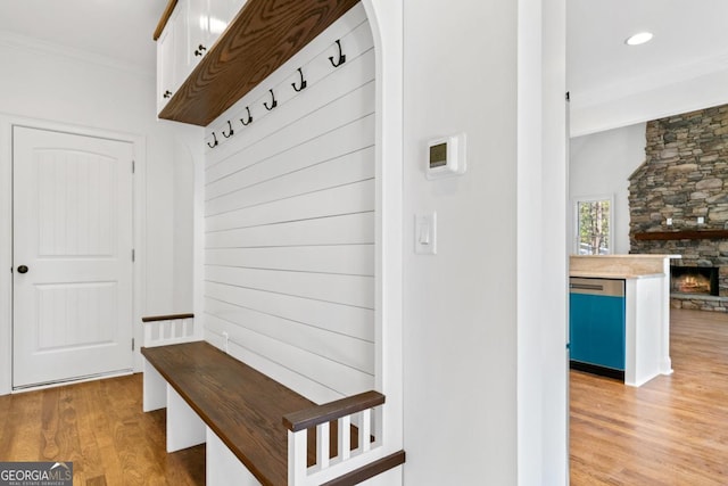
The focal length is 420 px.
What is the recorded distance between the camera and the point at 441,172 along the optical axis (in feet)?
3.67

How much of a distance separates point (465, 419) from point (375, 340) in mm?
326

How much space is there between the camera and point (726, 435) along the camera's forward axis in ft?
7.89

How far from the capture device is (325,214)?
1.66 m

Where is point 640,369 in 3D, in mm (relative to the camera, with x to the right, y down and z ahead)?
(2252, 1027, 3377)

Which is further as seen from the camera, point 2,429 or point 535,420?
point 2,429

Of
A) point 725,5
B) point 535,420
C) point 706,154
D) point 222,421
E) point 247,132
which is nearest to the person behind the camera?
point 535,420

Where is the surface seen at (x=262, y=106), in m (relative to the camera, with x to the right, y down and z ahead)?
(-0.54, -0.73, 2.21)

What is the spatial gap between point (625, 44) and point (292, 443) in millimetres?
4433

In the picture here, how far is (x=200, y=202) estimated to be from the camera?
2.99 m

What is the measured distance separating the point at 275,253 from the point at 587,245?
8.88 metres

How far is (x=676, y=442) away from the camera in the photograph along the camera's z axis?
7.66 feet

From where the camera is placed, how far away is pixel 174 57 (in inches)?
93.5

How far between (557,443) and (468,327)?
26.3 inches

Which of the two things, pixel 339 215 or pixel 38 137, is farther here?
pixel 38 137

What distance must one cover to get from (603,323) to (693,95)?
2743 mm

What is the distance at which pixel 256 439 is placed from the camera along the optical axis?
143cm

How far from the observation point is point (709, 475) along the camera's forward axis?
1.99 m

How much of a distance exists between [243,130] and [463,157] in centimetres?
171

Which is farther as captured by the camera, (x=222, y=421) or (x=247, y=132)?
(x=247, y=132)

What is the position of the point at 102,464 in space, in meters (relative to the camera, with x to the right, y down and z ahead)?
(-1.32, 1.12, 2.09)

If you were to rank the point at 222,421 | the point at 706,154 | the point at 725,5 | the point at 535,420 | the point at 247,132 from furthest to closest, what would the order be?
the point at 706,154 > the point at 725,5 > the point at 247,132 > the point at 222,421 > the point at 535,420

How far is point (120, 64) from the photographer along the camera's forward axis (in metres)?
3.59
